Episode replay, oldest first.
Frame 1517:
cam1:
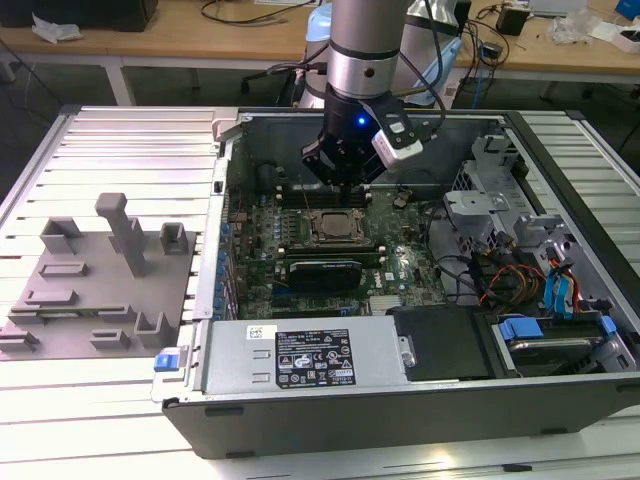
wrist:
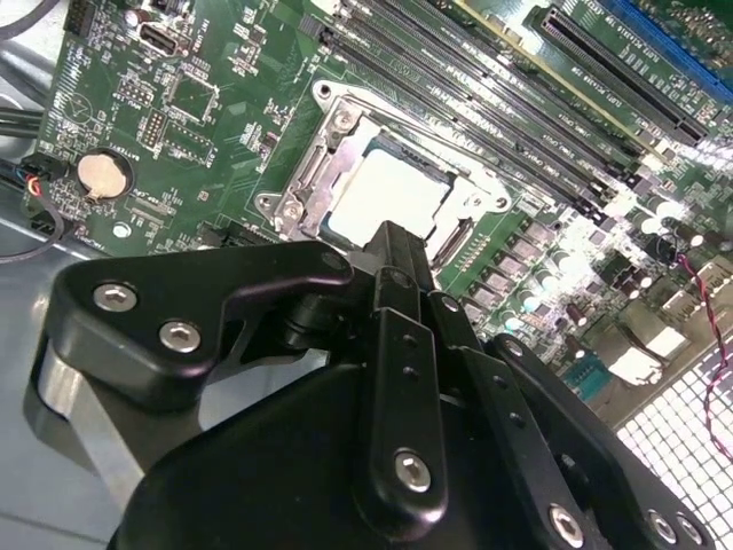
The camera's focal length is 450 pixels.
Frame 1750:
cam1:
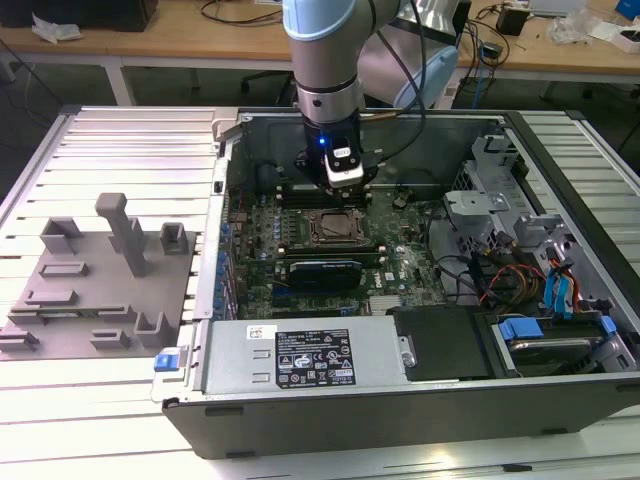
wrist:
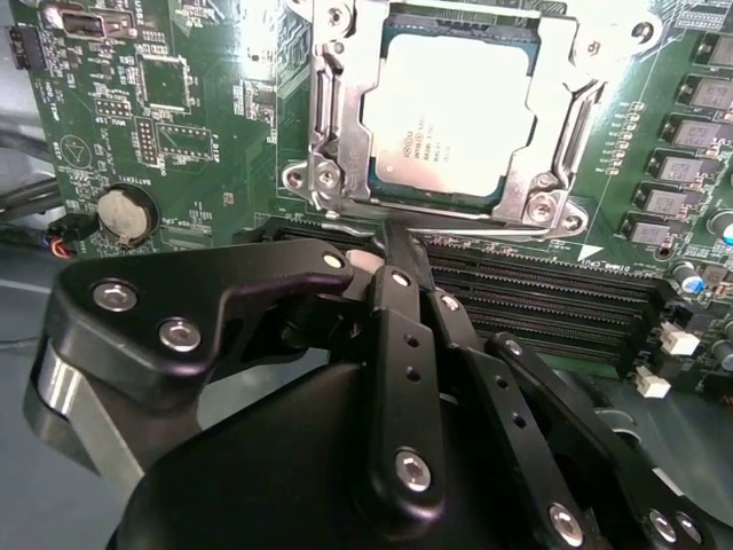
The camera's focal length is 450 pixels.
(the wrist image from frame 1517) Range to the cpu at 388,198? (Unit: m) 0.203 m, roughly.
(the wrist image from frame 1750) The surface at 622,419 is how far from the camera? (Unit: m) The camera is 0.164 m from the surface at 622,419.
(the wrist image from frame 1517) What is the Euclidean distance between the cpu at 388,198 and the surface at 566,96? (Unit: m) 0.087 m or so.
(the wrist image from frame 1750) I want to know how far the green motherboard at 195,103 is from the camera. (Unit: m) Somewhere near 0.152 m.
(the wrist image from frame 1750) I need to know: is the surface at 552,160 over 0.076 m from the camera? Yes.
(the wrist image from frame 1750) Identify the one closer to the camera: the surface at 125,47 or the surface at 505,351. The surface at 505,351.
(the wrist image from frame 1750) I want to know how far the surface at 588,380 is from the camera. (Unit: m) The camera is 0.181 m from the surface at 588,380.
